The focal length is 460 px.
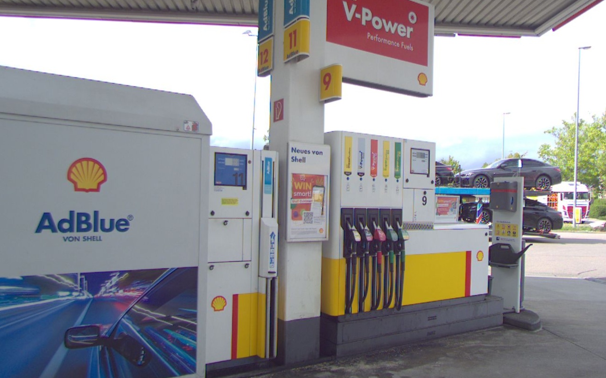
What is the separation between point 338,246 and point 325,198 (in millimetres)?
466

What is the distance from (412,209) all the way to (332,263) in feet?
3.75

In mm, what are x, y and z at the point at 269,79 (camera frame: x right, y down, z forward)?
(-315, -999, 4427)

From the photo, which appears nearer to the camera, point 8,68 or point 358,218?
point 8,68

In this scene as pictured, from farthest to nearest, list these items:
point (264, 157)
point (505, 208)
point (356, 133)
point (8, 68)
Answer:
1. point (505, 208)
2. point (356, 133)
3. point (264, 157)
4. point (8, 68)

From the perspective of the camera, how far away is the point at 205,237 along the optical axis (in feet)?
12.4

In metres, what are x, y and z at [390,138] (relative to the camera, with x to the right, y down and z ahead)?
(0.90, -0.51, 4.79)

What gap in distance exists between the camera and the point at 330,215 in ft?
14.6

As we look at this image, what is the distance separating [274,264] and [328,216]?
678mm

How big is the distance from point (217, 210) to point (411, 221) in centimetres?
229

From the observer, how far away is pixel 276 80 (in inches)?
170

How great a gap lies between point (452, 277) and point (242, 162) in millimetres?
2884

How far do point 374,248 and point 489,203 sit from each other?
2510mm

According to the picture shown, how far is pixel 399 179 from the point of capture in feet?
16.0

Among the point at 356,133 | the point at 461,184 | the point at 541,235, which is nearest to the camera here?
the point at 356,133

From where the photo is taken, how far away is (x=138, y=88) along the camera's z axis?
11.2ft

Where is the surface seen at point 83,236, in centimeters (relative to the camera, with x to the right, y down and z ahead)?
(-149, 31, 316)

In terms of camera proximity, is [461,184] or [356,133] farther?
[461,184]

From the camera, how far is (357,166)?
15.0ft

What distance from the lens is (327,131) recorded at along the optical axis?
4518mm

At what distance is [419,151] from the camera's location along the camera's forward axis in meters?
5.06

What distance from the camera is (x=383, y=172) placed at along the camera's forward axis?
15.4 ft

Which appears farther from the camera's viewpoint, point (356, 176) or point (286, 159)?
point (356, 176)
